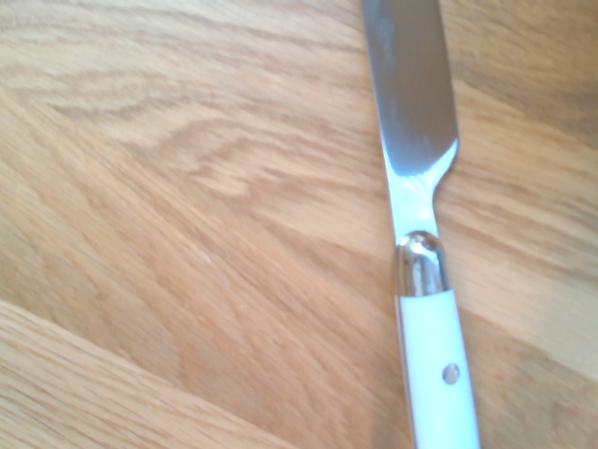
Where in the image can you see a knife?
(433, 347)
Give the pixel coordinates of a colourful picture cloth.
no colourful picture cloth in view
